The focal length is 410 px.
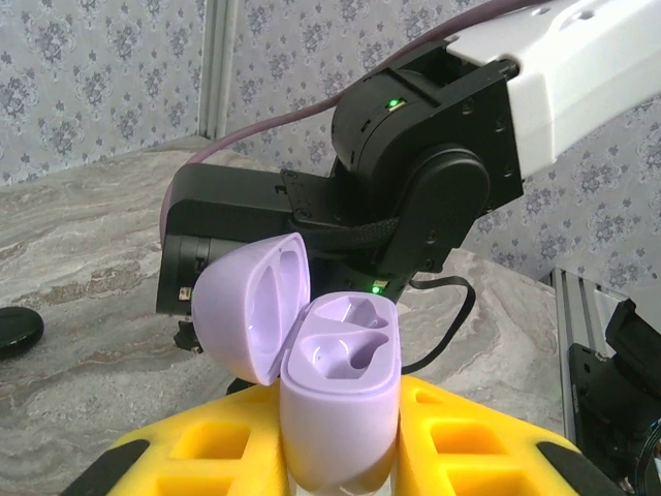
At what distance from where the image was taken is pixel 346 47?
27.42 inches

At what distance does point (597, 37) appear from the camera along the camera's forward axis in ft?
0.509

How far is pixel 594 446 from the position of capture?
38.7 cm

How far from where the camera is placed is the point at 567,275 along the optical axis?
0.689 metres

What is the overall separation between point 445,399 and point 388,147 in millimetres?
101

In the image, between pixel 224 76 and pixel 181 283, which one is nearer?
pixel 181 283

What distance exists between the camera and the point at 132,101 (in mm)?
676

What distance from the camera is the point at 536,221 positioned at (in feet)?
2.252

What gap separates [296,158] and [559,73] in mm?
700

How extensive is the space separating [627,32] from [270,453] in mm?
197

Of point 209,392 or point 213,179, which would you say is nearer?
point 213,179

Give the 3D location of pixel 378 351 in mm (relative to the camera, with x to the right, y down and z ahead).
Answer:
(8, 19, 74)

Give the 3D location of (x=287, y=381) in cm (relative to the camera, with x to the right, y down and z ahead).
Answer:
(-0.8, 2.1, 6.4)

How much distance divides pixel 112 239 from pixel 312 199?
38.7 centimetres

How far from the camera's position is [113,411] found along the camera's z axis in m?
0.310

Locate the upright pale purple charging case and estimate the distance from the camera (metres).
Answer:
(342, 382), 0.063 metres

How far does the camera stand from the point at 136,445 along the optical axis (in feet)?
0.201

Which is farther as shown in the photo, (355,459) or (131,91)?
(131,91)
